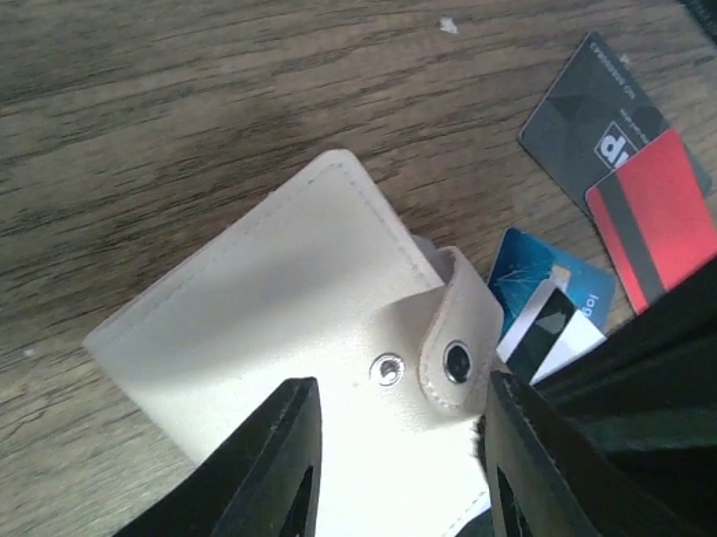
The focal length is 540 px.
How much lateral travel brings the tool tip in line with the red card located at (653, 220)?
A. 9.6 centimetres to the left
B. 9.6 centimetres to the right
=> B
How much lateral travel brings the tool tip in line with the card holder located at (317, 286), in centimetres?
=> 2.0 centimetres to the left.
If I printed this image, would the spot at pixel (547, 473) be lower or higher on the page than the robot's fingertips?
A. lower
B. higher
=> A
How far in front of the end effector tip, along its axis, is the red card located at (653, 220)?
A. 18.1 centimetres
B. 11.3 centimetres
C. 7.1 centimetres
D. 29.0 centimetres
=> B
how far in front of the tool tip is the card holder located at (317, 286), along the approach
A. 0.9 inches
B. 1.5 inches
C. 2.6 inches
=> B
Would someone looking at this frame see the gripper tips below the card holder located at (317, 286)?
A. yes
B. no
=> A
